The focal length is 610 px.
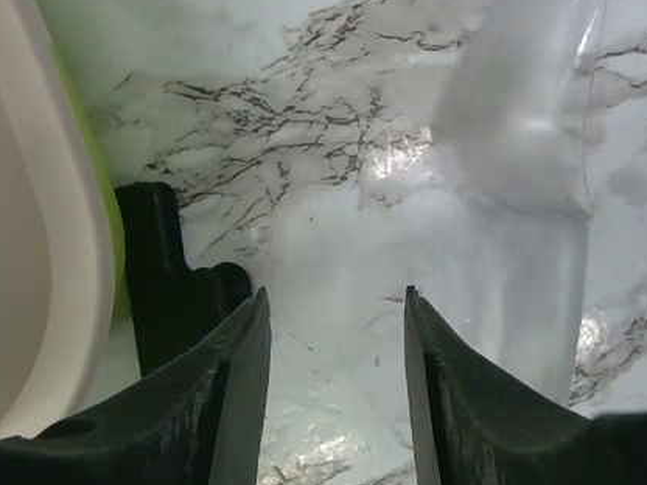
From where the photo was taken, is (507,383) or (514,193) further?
(514,193)

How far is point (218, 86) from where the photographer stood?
0.740 feet

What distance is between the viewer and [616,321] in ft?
0.705

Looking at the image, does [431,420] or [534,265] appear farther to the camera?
[534,265]

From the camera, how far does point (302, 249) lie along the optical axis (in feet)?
0.740

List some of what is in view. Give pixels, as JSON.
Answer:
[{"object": "clear plastic scoop", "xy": [532, 120]}]

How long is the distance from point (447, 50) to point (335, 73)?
41 mm

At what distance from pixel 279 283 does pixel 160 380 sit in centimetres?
13.0

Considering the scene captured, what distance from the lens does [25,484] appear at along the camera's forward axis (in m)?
0.047

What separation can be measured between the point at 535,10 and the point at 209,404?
0.186 meters

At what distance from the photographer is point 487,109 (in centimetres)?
21.6

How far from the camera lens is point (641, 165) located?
0.211 metres

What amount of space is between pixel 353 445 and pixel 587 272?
10.7 cm

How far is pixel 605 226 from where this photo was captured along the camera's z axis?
214 mm

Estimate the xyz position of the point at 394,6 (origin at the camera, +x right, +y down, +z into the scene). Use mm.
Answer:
(26, -85, 217)

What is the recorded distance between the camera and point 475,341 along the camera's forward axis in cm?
22.1

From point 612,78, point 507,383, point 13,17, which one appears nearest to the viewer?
point 507,383

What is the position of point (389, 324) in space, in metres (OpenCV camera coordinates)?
(0.024, 0.030, 0.224)
